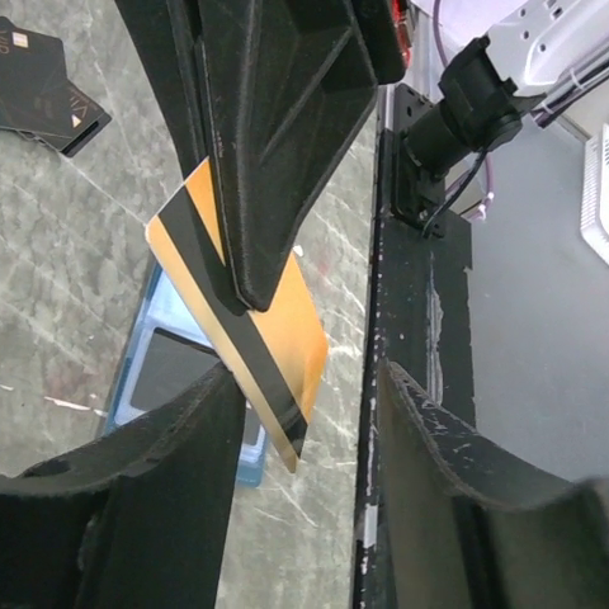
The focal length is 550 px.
the orange-gold credit card located at [270, 345] left or right of hand:
Left
hand lateral shift for the dark card located at [20, 53]:
21.0 cm to the left
